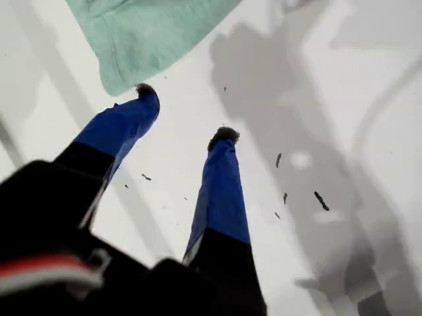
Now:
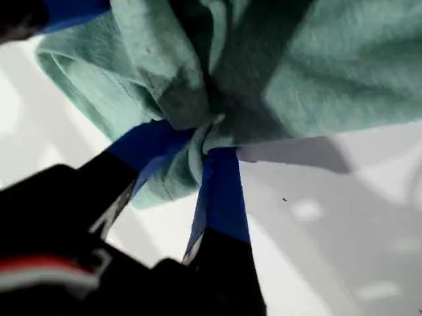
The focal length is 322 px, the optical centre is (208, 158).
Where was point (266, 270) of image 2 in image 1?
[181, 131]
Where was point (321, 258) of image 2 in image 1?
[207, 112]
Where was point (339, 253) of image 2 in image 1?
[215, 105]
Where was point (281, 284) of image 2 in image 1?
[189, 139]
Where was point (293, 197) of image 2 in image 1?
[192, 74]
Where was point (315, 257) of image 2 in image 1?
[204, 112]
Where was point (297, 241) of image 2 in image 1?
[195, 104]
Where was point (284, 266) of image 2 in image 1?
[190, 124]
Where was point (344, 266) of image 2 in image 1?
[218, 114]
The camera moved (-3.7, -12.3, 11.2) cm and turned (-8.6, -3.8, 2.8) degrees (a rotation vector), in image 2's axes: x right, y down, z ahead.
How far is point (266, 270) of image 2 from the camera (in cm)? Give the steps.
Same point in image 1: (181, 131)
Lens distortion: small
With the camera's turn undone = (181, 131) rotated by (8.6, 3.8, -2.8) degrees = (200, 82)
Parallax in y = 82 - 270 = -188 px
Pixels from centre = 82 - 158 = -76 px
Depth = (focal length × move down - pixels from centre × move ahead) / parallax = (322 × (-12.3) - (-76) × 11.2) / (-188) = (-3960.6 - (-851.2)) / (-188) = -3109.4 / (-188) = 16.5 cm
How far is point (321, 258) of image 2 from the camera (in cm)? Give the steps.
Same point in image 1: (207, 112)
Lens distortion: small
With the camera's turn undone = (207, 112) rotated by (8.6, 3.8, -2.8) degrees = (225, 61)
Parallax in y = 61 - 258 = -197 px
Pixels from centre = 61 - 158 = -97 px
Depth = (focal length × move down - pixels from centre × move ahead) / parallax = (322 × (-12.3) - (-97) × 11.2) / (-197) = (-3960.6 - (-1086.4)) / (-197) = -2874.2 / (-197) = 14.6 cm
